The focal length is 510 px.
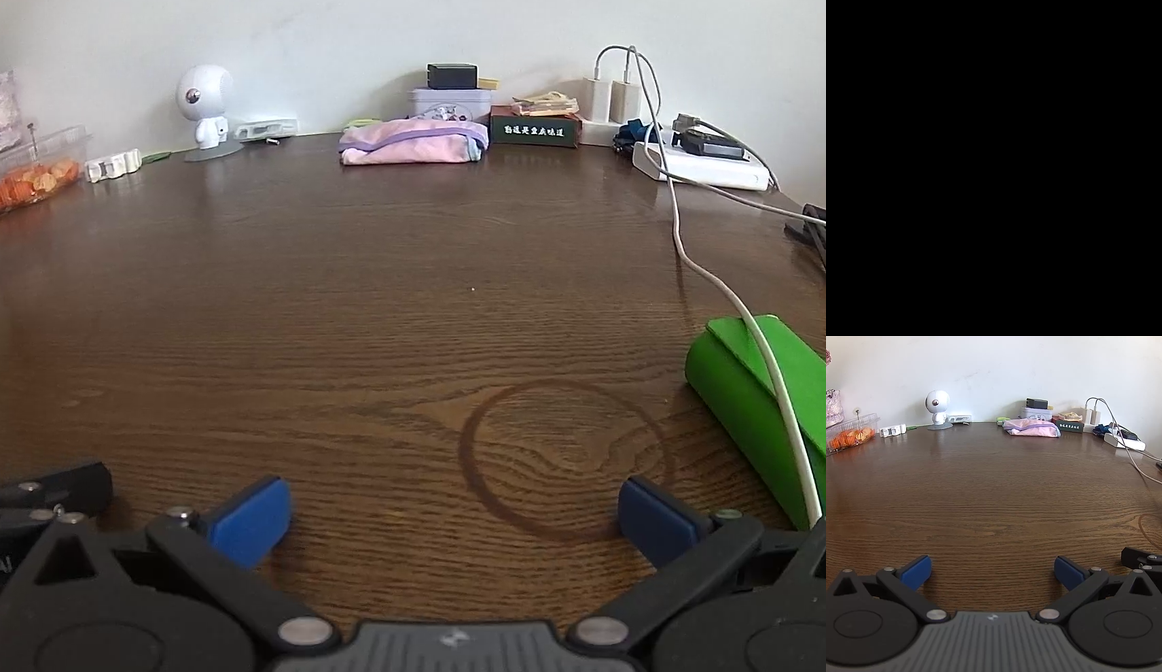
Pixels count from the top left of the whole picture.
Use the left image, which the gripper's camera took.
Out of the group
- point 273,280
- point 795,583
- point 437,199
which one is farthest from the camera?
point 437,199

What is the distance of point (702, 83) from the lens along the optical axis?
57.0 centimetres

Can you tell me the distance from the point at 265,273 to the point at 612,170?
37.6 cm

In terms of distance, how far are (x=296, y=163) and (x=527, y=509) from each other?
0.494 meters

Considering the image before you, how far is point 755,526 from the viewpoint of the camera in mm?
72

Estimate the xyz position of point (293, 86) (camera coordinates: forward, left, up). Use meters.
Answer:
(0.663, 0.179, 0.363)

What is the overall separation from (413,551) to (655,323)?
6.81 inches

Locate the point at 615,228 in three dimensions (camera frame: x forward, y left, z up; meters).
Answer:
(0.345, -0.147, 0.080)

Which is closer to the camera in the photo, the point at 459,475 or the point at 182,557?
the point at 182,557

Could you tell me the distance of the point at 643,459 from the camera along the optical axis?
16.7 cm

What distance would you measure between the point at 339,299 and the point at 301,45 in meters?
0.545

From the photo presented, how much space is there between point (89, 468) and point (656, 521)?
0.177 m

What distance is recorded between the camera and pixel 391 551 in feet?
0.476

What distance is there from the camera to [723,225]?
1.183 feet

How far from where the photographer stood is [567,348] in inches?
8.91

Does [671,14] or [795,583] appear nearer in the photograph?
[795,583]

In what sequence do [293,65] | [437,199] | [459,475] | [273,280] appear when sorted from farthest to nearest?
[293,65]
[437,199]
[273,280]
[459,475]

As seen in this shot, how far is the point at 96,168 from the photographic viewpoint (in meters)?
0.618

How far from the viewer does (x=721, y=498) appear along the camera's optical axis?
14.9 cm

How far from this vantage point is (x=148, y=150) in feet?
2.388

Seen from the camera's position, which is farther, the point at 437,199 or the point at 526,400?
the point at 437,199

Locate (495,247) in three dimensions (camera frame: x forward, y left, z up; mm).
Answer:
(318, -52, 56)

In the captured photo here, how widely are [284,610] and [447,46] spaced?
70.2cm
